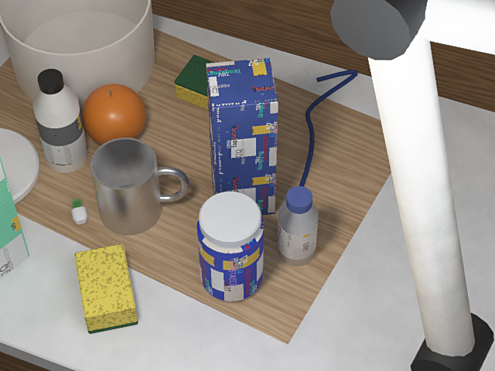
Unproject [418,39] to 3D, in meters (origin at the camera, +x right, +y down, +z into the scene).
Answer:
(0.118, -0.101, 0.759)

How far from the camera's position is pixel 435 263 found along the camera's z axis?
92.0cm

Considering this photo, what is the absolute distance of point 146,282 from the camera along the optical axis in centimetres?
130.7

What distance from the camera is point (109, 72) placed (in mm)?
1417

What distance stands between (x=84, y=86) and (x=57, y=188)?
13.9 centimetres

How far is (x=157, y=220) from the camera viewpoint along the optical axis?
53.48 inches

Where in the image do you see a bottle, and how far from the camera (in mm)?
(59, 123), 1329 mm

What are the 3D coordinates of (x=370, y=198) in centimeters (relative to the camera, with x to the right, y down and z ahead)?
(15.5, 1.6, 138.0)

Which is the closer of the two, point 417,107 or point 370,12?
point 370,12

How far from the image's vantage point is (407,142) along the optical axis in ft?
2.695

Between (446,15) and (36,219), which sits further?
(36,219)

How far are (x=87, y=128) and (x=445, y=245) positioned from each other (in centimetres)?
62.2

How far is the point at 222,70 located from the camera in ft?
4.018

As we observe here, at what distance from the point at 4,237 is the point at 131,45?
309 mm

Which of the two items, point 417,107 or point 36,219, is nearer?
point 417,107

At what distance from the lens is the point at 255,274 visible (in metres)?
1.262

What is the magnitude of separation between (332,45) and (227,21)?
261 mm

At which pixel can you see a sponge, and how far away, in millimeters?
[105,288], 1254 millimeters

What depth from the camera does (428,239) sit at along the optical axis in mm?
899
